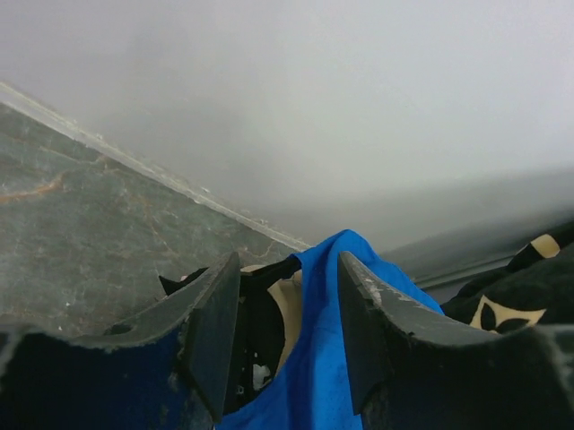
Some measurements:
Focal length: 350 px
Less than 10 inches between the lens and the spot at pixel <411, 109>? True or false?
false

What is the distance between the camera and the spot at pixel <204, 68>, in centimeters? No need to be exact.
approximately 36 centimeters

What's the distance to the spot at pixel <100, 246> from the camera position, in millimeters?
approximately 402 millimeters

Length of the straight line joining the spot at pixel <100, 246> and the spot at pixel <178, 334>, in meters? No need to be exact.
approximately 0.39 meters

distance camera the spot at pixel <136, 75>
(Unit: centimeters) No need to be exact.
approximately 36 centimeters

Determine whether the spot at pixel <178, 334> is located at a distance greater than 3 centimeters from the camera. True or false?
true

